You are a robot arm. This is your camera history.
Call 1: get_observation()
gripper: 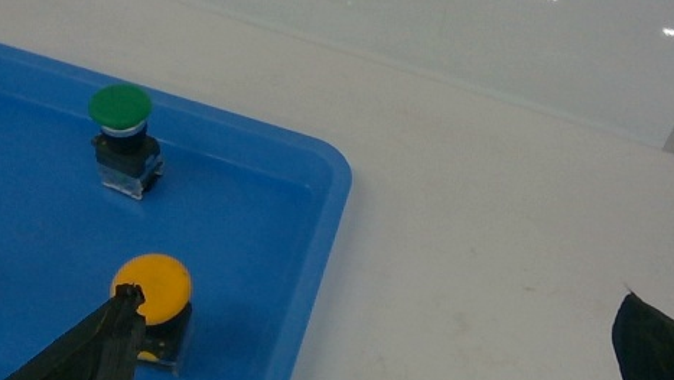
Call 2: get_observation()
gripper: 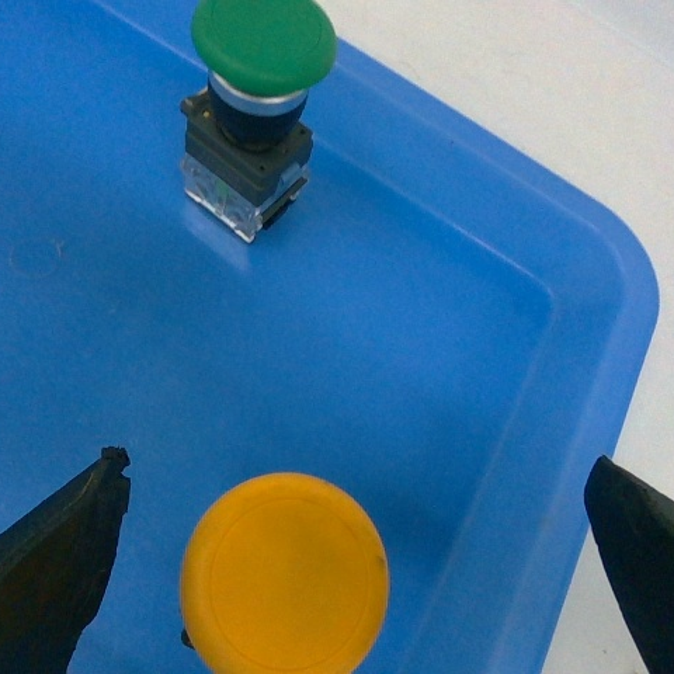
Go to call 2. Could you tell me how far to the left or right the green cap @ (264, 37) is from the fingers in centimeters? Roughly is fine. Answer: left: 2 cm
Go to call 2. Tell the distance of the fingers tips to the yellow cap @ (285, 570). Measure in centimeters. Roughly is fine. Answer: approximately 2 cm
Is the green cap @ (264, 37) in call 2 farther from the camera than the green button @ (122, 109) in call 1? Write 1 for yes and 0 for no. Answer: 0
